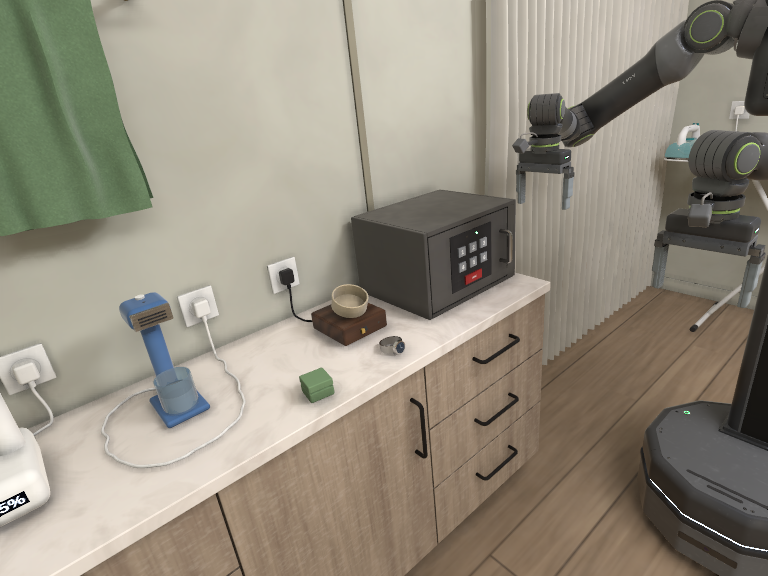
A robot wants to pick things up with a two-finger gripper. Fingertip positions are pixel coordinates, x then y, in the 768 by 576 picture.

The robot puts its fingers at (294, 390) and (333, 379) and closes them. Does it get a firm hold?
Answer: Yes

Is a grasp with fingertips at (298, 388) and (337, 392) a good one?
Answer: Yes

